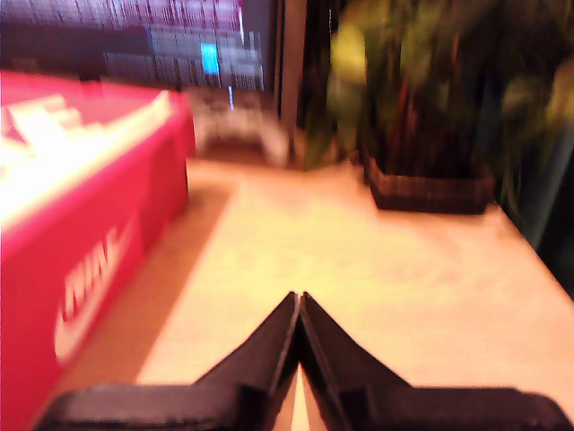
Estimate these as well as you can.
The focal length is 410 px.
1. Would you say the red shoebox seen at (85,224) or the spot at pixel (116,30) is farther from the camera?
spot at pixel (116,30)
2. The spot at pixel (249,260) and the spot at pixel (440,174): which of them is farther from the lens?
spot at pixel (440,174)
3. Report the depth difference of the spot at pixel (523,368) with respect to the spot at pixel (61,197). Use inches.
1.8
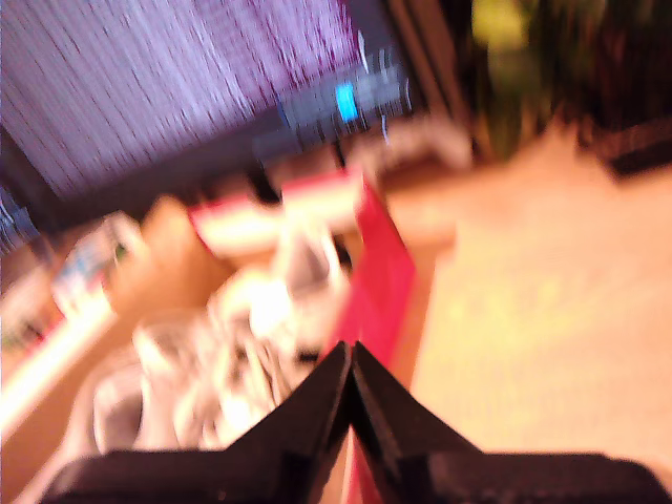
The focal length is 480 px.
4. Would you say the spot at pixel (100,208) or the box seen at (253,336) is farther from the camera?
spot at pixel (100,208)
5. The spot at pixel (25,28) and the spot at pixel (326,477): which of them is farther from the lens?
spot at pixel (25,28)
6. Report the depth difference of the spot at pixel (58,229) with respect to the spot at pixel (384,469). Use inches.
22.2
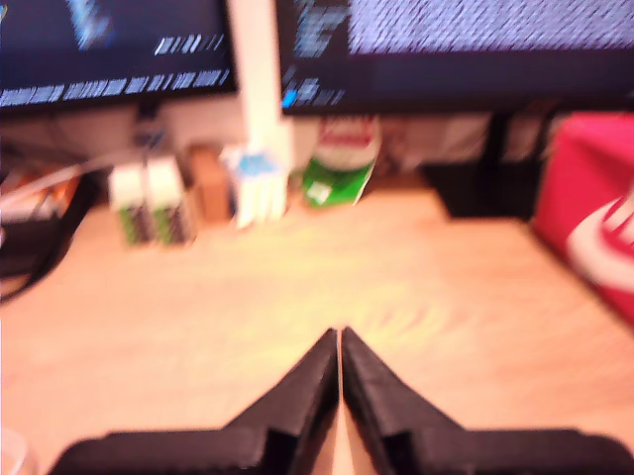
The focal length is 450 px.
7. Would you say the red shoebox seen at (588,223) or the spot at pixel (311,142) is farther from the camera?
spot at pixel (311,142)
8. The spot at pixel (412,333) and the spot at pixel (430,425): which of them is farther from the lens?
spot at pixel (412,333)
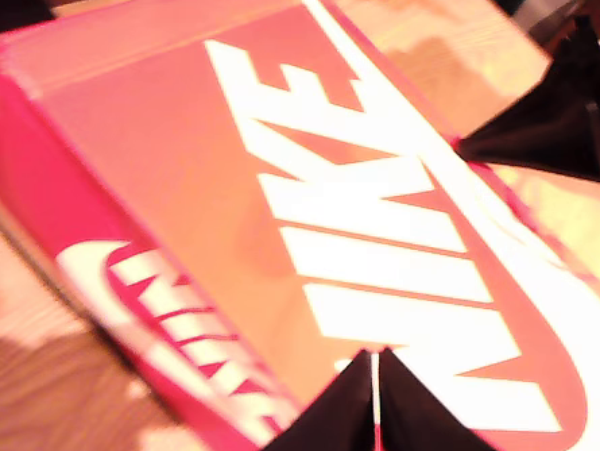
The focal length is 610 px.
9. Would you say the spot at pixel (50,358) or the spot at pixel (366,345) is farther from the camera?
spot at pixel (50,358)
